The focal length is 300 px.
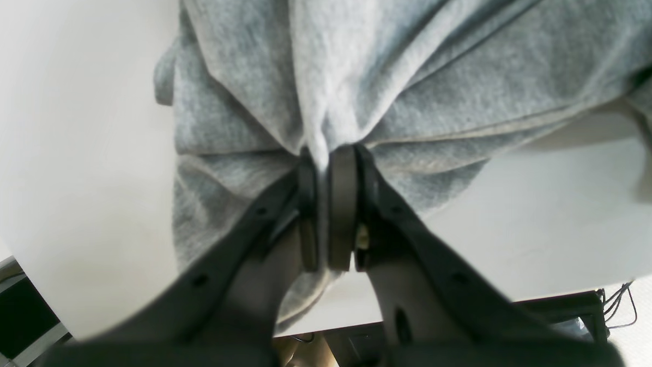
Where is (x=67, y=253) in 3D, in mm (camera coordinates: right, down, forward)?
(-233, 64, 272)

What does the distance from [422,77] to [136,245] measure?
0.238m

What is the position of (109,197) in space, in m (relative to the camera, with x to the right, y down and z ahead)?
(-0.162, 0.011, 0.224)

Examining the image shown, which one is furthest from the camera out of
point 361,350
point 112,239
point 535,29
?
point 361,350

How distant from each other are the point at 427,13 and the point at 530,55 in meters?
0.039

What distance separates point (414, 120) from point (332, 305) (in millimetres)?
126

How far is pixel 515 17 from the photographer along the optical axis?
10.0 centimetres

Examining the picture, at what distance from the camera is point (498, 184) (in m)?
0.130

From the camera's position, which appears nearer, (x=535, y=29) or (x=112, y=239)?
(x=535, y=29)

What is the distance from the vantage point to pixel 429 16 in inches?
4.13

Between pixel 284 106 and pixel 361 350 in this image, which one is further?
pixel 361 350

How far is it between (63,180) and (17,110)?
0.060m

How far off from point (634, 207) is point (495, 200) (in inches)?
2.03

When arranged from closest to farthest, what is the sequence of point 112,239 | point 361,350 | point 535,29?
point 535,29, point 112,239, point 361,350

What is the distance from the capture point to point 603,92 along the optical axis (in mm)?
98

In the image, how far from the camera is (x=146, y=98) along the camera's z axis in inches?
6.97

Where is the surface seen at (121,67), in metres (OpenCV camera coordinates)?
(-0.120, -0.068, 0.176)

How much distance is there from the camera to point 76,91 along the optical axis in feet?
0.645

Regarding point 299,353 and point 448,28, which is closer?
point 448,28

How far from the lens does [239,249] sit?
0.233ft

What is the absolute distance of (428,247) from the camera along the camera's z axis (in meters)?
0.071

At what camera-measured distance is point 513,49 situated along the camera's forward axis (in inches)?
3.99

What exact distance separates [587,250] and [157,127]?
0.235 metres
